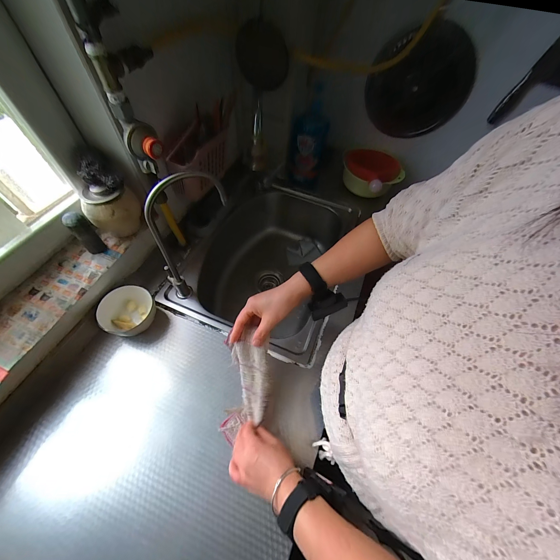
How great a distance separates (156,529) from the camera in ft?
1.310

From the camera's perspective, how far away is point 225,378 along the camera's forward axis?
52.3 cm

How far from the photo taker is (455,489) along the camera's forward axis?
156 mm

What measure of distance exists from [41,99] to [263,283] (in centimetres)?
70.8

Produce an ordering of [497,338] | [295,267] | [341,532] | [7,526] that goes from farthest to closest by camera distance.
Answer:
[295,267] → [7,526] → [341,532] → [497,338]

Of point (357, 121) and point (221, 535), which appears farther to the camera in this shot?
point (357, 121)

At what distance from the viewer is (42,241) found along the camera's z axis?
1.690 feet

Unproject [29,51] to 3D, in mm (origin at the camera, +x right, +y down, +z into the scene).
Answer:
(-392, -357, 383)

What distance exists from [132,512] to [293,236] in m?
0.859

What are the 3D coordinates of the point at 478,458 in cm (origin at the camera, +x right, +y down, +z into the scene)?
(12.3, 11.0, 15.1)

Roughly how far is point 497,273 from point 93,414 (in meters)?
0.657

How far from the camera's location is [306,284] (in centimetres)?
42.5

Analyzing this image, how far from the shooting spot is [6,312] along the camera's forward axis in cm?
45.8

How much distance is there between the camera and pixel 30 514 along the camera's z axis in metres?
0.397

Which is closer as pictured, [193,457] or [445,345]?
[445,345]

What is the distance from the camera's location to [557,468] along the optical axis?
0.123m

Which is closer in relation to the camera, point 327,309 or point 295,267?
point 327,309

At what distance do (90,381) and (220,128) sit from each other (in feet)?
2.125

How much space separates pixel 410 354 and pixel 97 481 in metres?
0.555

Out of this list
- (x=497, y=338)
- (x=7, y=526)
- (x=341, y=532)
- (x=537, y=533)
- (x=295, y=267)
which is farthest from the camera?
(x=295, y=267)

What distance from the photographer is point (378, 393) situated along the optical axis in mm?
234

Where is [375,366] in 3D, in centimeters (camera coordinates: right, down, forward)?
(10.1, 9.1, 25.9)

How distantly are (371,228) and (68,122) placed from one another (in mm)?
592
